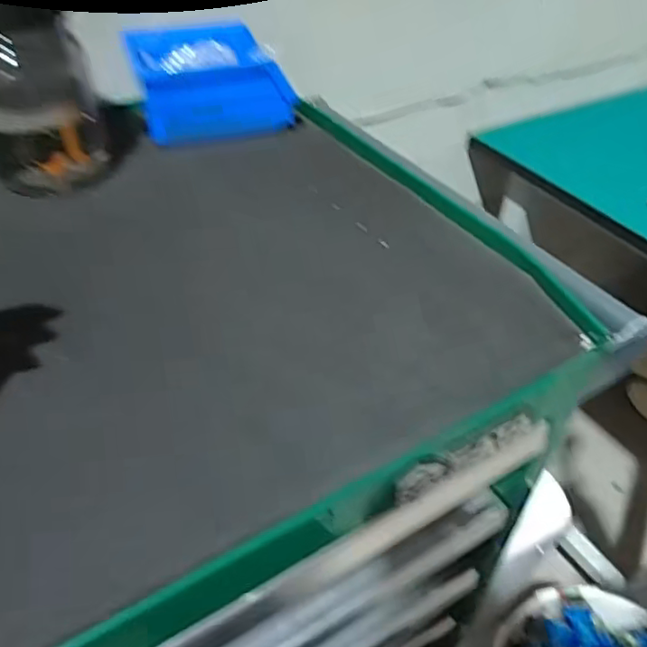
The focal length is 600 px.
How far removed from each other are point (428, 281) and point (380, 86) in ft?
1.641

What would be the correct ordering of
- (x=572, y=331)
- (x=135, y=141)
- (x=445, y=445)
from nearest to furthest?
1. (x=445, y=445)
2. (x=572, y=331)
3. (x=135, y=141)

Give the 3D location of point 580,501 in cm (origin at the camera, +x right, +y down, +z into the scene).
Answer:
(56.1, 38.9, 130.1)

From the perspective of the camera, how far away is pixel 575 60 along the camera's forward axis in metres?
0.897

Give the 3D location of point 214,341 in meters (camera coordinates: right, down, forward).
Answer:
(-0.068, 0.011, 0.375)

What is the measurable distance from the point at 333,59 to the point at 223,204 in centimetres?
41.2

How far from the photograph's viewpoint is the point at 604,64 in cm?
93.9

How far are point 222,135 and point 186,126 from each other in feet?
0.113

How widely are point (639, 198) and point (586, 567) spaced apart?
2.138 feet

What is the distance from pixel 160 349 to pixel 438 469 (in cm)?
18.1

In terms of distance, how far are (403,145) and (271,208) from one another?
452mm

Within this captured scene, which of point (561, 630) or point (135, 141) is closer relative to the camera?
point (135, 141)

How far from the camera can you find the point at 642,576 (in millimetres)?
1189

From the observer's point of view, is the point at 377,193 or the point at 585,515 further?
the point at 585,515

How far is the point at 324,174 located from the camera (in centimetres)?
50.2

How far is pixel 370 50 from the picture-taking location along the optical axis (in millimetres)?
784

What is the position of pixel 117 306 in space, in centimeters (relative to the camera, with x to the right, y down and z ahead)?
(-13.3, -1.1, 38.4)

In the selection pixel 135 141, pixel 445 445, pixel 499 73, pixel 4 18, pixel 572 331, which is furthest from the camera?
pixel 499 73

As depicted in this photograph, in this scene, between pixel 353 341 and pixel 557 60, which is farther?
pixel 557 60

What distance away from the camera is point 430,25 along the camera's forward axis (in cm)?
77.4

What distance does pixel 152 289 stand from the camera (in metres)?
0.399

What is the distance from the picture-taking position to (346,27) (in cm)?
76.4

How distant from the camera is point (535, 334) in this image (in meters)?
0.369
